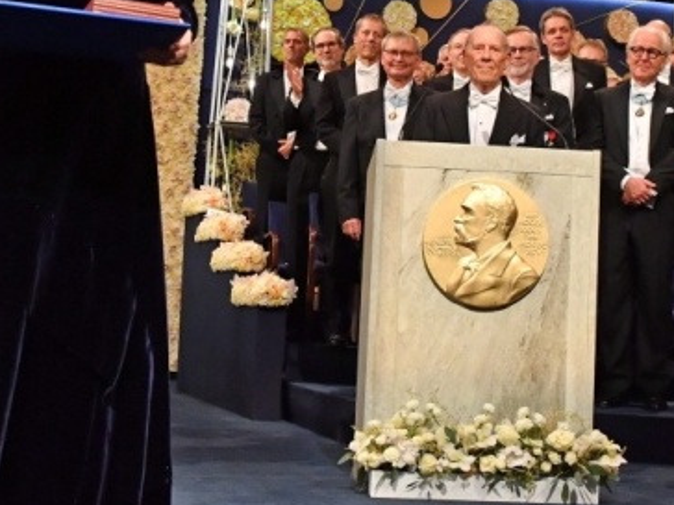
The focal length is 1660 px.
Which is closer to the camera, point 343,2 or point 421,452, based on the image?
point 421,452

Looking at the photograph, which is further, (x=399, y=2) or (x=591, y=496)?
(x=399, y=2)

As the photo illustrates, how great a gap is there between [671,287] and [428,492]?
1832 mm

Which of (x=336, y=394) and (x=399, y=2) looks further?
(x=399, y=2)

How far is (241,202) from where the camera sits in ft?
26.0

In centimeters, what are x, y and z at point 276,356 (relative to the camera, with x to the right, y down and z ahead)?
(-25, 43, 693)

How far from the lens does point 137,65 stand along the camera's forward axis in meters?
2.36

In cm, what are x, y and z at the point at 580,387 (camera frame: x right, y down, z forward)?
(73, 41, 496)

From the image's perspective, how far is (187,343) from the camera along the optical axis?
8.33m

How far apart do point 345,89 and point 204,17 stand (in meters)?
4.29

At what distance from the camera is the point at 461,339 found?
4.90 metres

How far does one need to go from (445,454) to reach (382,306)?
47cm

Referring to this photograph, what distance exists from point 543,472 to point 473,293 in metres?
0.56

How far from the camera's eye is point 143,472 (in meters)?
2.37

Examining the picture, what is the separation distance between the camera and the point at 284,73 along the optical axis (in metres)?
8.00

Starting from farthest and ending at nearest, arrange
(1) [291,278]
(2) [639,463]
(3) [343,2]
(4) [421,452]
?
(3) [343,2], (1) [291,278], (2) [639,463], (4) [421,452]

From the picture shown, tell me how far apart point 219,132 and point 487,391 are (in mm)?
3832

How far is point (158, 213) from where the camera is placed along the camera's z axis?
247cm

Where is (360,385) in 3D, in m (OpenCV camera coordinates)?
(0.07, 0.40, 5.06)

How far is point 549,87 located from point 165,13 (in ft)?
14.7

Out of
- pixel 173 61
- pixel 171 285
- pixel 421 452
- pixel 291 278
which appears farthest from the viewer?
pixel 171 285

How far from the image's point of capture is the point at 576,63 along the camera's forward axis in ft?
24.3

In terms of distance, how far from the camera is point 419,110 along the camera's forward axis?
6.24 metres
